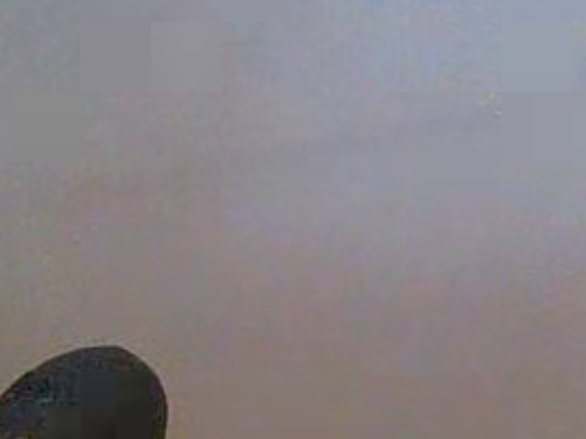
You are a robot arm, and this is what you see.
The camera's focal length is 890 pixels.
Question: Which is closest to the camera between the point at (438, 295) and the point at (359, 84)?
Answer: point at (359, 84)

Question: Please identify which of the point at (3, 317) and the point at (73, 46) is nearest the camera.
Answer: point at (73, 46)

Question: which one closer to camera, the point at (68, 116) or the point at (556, 280)?
Answer: point at (68, 116)

Question: Tell me if the point at (407, 241) is beyond 21 centimeters from the camera. (Y/N)
Answer: Y

